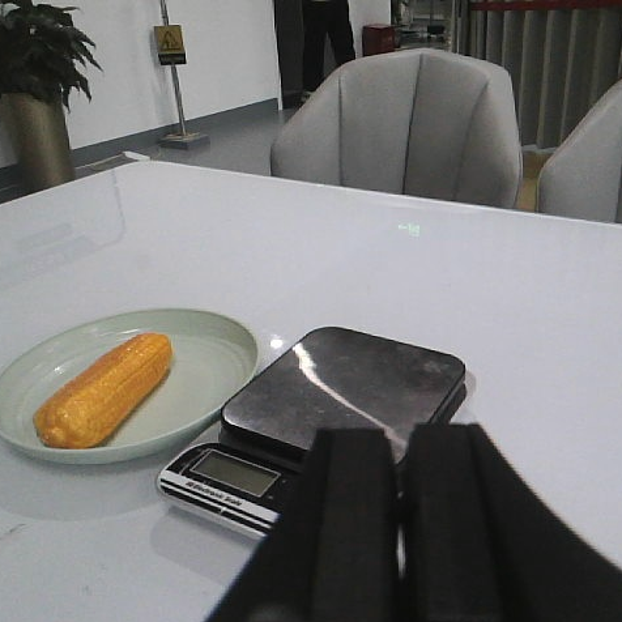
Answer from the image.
I want to know how far the corn @ x=84, y=412 is from the camera. Use cm. Number only.
43.4

How wide is the corn @ x=84, y=412 from the gripper's point of view in cm? Number only.
4.7

Measure longest side of the corn @ x=84, y=412. Use cm. Number only.
12.3

The plate @ x=214, y=349 — depth in cm? Number only.
56.0

